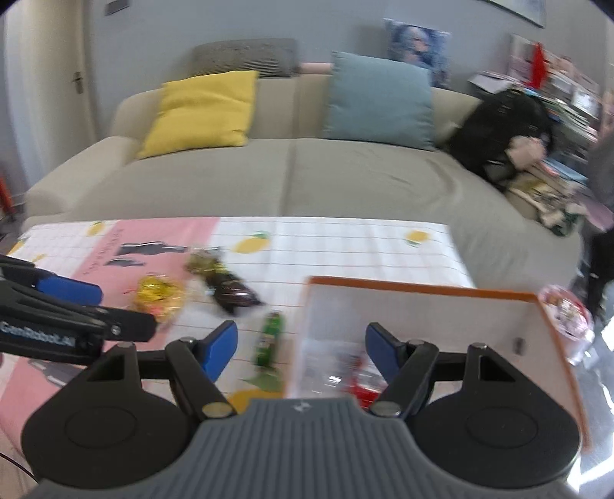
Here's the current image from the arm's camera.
(1) Can you see the blue cushion? (Y/N)
Solution: Y.
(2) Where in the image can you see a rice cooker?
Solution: Not visible.
(3) Point to a yellow cushion, then give the depth in inches.
Solution: column 203, row 113, 37 inches
(4) Give a pixel on a black bag, and its distance along the optical axis in inches.
Solution: column 499, row 134, 29 inches
